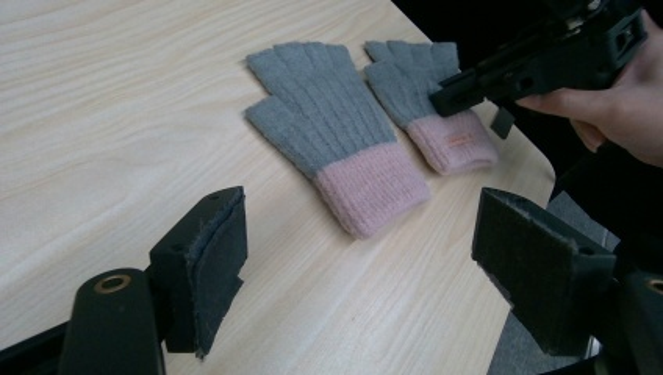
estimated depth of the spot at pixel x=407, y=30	361 mm
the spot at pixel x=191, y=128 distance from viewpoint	208 mm
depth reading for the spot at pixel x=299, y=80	252 mm
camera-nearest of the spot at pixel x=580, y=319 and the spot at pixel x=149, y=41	the spot at pixel x=580, y=319
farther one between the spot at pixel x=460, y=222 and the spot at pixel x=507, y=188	the spot at pixel x=507, y=188
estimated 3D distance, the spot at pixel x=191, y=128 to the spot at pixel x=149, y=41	71 mm
